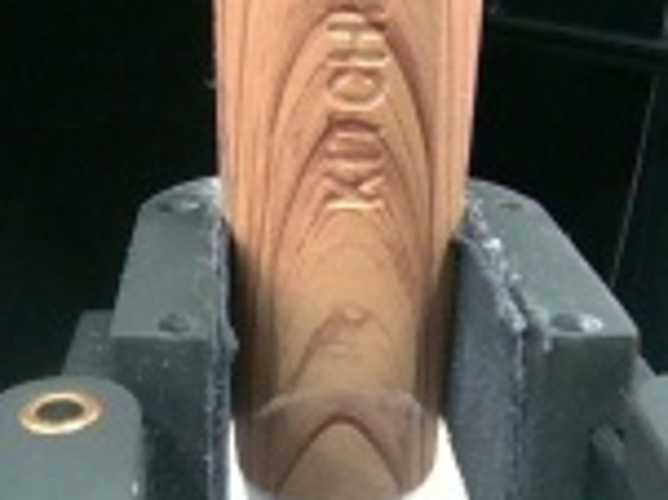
| the spot at <550, 280> z-depth | 8 cm |
| the spot at <625, 152> z-depth | 140 cm |
| the spot at <418, 192> z-depth | 9 cm |
| the spot at <77, 11> z-depth | 113 cm |
| the spot at <541, 165> z-depth | 146 cm |
| the spot at <621, 59> z-depth | 121 cm |
| camera-to-spot at <630, 214> distance | 158 cm |
